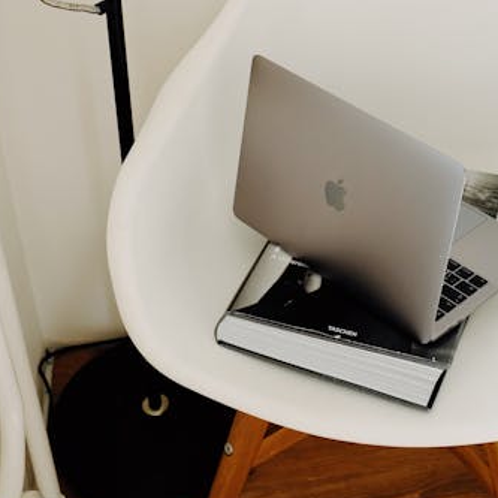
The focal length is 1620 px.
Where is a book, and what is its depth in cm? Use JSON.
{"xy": [329, 332], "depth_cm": 168.8}
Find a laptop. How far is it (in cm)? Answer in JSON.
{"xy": [368, 205], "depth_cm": 165.3}
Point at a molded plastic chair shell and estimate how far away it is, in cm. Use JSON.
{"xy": [450, 77], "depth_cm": 203.4}
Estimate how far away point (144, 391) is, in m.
2.150
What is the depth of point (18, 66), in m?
2.050
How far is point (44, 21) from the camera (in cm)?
202.1
